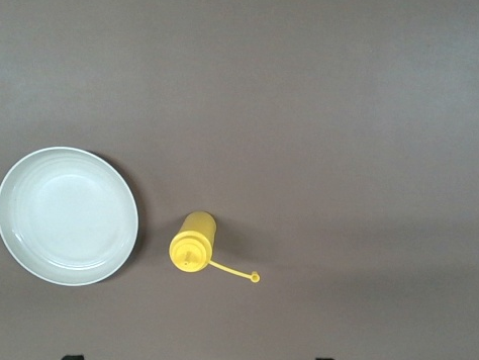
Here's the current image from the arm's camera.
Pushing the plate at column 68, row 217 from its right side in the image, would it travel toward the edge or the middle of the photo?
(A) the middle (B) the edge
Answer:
B
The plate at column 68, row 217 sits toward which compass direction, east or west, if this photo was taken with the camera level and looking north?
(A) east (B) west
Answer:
B
